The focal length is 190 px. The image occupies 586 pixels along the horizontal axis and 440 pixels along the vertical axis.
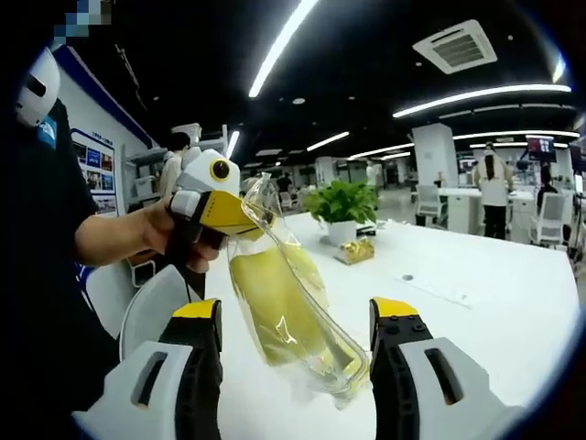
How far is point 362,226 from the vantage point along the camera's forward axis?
116.1 centimetres

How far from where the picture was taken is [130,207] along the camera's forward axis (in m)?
2.066

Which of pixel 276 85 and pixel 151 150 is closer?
pixel 151 150

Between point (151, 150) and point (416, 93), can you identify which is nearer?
point (151, 150)

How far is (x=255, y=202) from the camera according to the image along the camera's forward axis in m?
0.114

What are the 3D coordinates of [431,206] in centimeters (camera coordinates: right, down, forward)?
(228.4, -16.7, 265.6)

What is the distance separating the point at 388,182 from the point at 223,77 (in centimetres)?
503.7

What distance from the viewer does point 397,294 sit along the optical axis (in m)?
0.454

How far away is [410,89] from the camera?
240.7 cm

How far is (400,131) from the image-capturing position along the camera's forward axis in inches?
182.16

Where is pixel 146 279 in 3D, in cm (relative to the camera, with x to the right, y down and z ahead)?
(-158.6, 66.4, 153.2)

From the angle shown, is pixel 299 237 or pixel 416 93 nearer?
pixel 299 237

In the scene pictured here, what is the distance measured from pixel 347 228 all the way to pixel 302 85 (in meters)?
2.747

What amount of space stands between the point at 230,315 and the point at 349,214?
646 millimetres

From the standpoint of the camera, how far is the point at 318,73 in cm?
226.4

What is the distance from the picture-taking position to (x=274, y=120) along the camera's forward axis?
149.45 inches

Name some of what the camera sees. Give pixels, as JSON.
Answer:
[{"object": "clear bag", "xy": [293, 312]}, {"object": "table", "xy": [476, 302]}, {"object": "yellow silicone block", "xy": [275, 307]}]

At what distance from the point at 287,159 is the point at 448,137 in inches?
188.59
